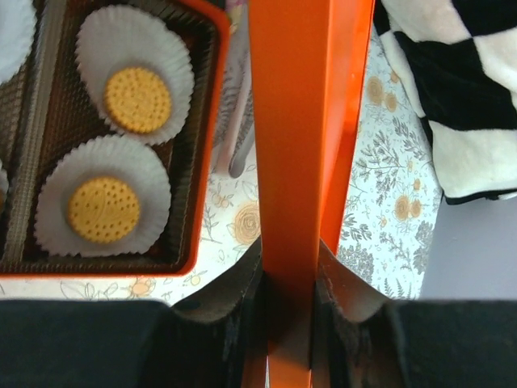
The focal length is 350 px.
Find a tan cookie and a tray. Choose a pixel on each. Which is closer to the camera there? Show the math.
Tan cookie: at (102, 202), depth ≈ 25.2 cm
Tray: at (36, 113), depth ≈ 20.0 cm
Compare the depths: 20.0 < 25.2
Closer to the camera: tray
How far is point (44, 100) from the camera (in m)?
0.203
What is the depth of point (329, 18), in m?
0.066
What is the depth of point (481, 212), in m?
0.640
